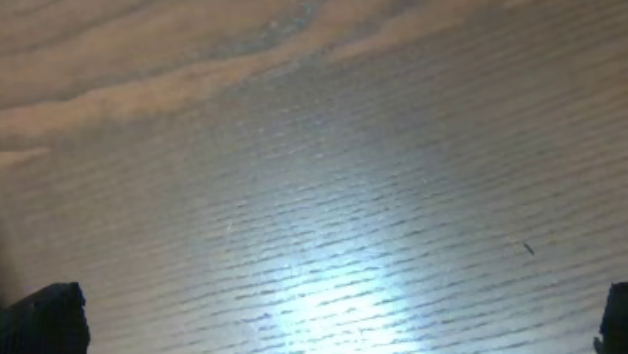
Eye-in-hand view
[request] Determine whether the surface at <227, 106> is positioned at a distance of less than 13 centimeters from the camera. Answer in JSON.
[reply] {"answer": false}
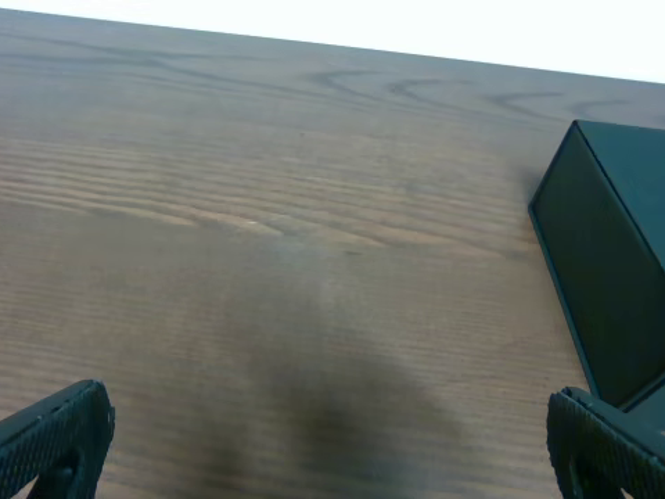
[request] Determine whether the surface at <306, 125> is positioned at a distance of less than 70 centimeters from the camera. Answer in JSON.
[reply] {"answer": true}
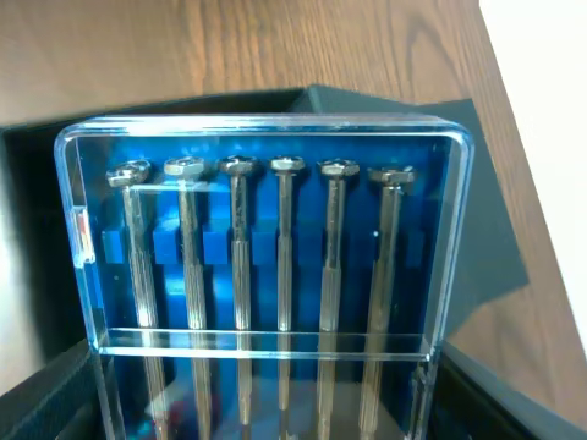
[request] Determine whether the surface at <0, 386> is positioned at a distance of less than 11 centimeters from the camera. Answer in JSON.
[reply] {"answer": false}
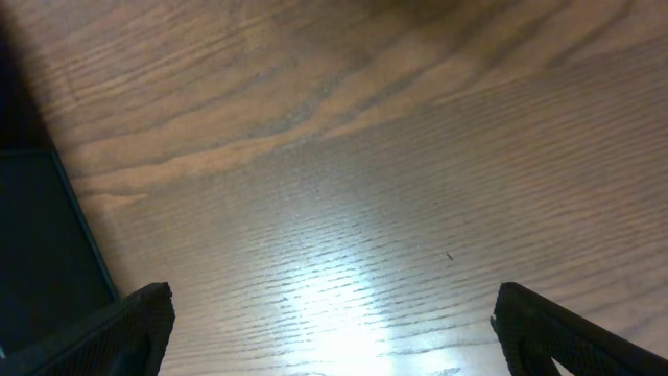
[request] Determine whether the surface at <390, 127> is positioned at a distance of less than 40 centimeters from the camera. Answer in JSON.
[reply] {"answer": true}
